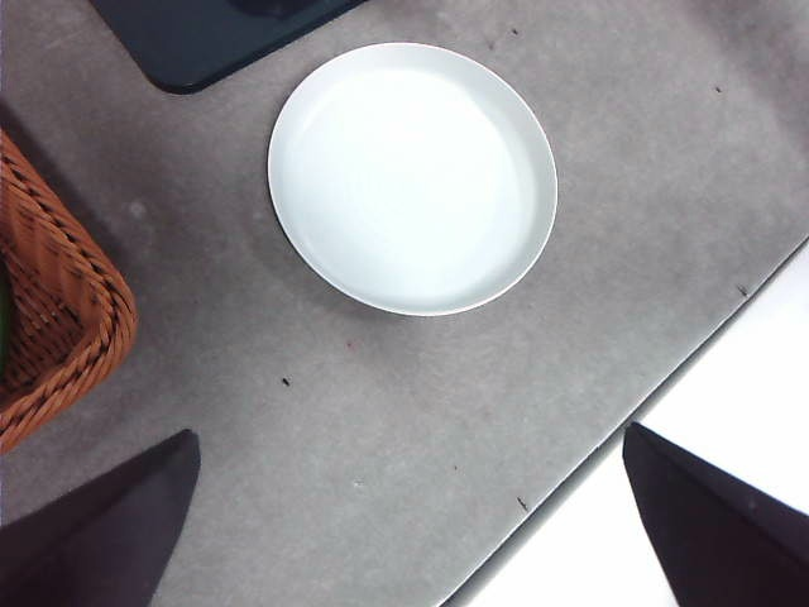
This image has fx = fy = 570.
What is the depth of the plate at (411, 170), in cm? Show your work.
True size ≈ 18.6 cm
Opposite edges: (269, 179), (555, 179)
Size in the image = 555 - 269 = 286 px
Depth = focal length · true size / size in the image = 570 · 18.6 / 286 = 37.1 cm
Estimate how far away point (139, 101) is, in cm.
36.2
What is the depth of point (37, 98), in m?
0.35
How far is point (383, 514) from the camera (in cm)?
33.2
